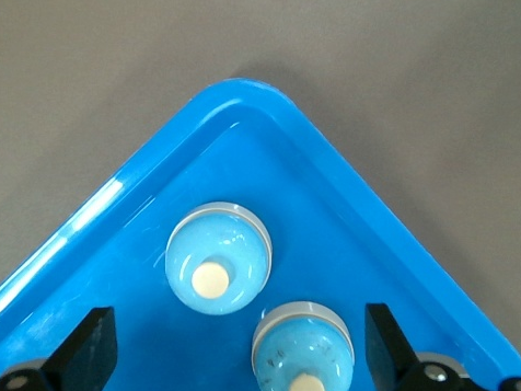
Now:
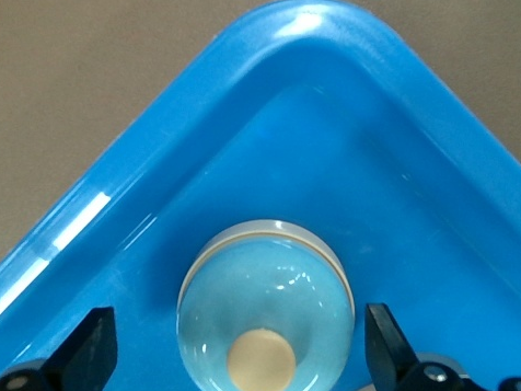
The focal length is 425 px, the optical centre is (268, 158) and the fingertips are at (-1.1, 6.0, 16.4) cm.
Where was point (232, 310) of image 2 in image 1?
[197, 252]
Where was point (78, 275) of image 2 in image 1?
[95, 242]
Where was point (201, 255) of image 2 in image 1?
[182, 221]
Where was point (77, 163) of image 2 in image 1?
[106, 163]
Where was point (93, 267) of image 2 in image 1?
[108, 233]
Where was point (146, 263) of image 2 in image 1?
[148, 225]
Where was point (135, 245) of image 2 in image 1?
[142, 214]
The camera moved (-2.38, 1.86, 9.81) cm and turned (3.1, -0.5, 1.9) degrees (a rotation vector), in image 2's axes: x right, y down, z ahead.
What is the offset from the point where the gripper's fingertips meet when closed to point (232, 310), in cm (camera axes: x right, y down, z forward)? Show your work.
Match in image 1: (197, 252)
Lens distortion: small
With the camera's turn undone = (197, 252) rotated by (-3.1, 0.5, -1.9) degrees = (203, 279)
Parallax in y = 279 - 310 = -31 px
Pixels from centre = 279 - 158 = 121 px
Depth = (focal length * move down - pixels from centre * move ahead) / parallax = (425 * 1.86 - 121 * 9.81) / (-31) = (790.5 - 1187.01) / (-31) = -396.51 / (-31) = 12.8 cm
Right of the camera = (x - centre x) * depth / focal length = (232 - 268) * 12.8 / 425 = -1.1 cm
Down from the camera = (y - centre y) * depth / focal length = (310 - 158) * 12.8 / 425 = 4.6 cm
Offset = (right, down, depth) - fingertips = (-1.1, 4.6, 12.8) - (-1.1, 6.0, 16.4) = (0.0, -1.4, -3.6) cm
Between the fingers? maybe
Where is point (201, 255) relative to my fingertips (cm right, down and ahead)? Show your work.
Match in image 1: (182, 221)
Lens distortion: small, but there's too little parallax to triangulate reliably
Depth by eye ~ 14.7 cm
Right of the camera = (x - centre x) * depth / focal length = (201 - 268) * 14.7 / 425 = -2.3 cm
Down from the camera = (y - centre y) * depth / focal length = (255 - 158) * 14.7 / 425 = 3.4 cm
Offset = (right, down, depth) - fingertips = (-2.3, 3.4, 14.7) - (-1.1, 6.0, 16.4) = (-1.2, -2.6, -1.7) cm
Between the fingers? no
